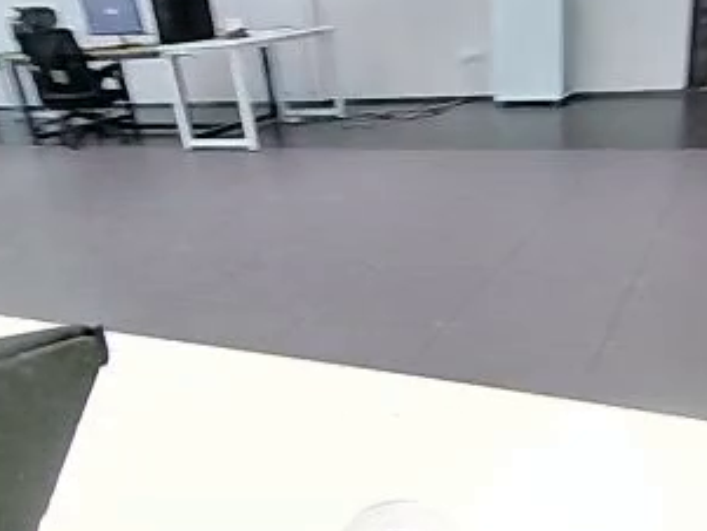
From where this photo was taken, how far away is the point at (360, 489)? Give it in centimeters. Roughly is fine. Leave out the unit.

34

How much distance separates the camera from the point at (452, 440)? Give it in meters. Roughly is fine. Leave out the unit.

0.37

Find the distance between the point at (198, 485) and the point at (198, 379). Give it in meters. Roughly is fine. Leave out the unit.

0.11

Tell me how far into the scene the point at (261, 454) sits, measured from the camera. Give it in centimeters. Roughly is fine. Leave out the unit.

38

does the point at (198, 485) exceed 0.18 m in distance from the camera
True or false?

True

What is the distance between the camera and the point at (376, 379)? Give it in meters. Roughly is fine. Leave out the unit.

0.44

